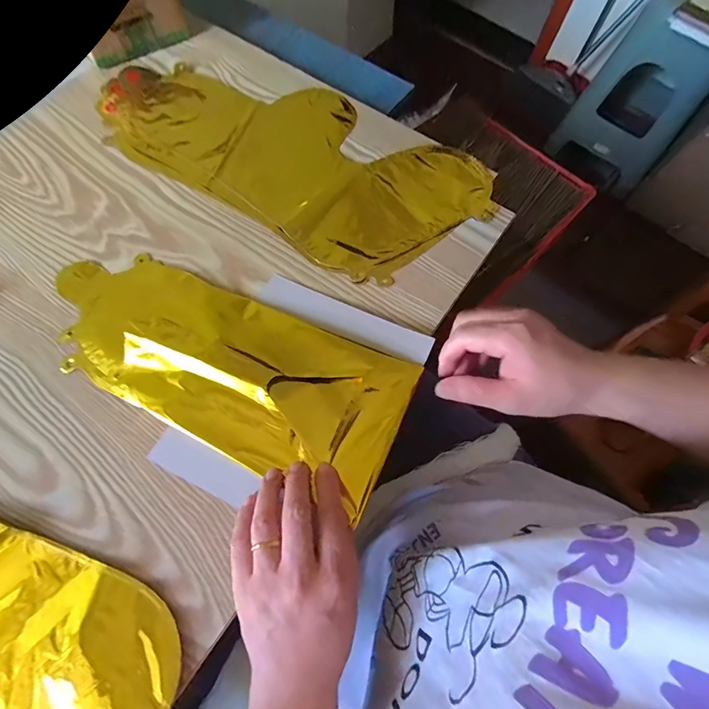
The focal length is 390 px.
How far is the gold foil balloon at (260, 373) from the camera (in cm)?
32.7
